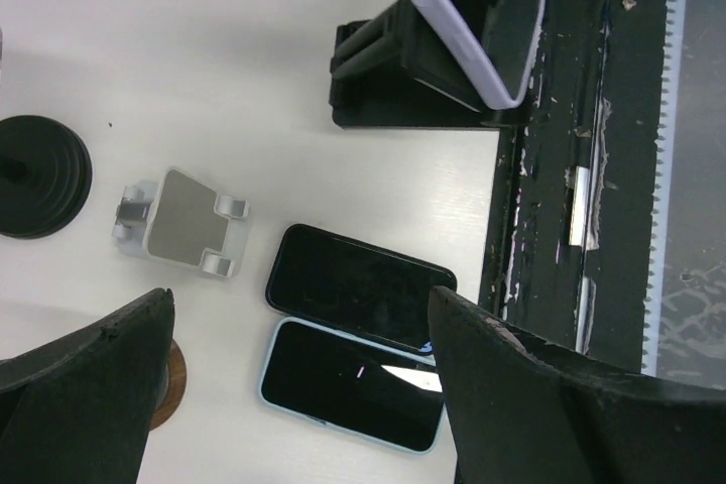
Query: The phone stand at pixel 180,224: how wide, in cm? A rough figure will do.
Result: 6 cm
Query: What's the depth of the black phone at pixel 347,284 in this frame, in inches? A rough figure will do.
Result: 14 in
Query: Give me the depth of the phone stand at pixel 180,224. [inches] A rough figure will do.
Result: 12 in
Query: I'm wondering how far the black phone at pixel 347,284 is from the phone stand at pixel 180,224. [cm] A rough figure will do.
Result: 14 cm
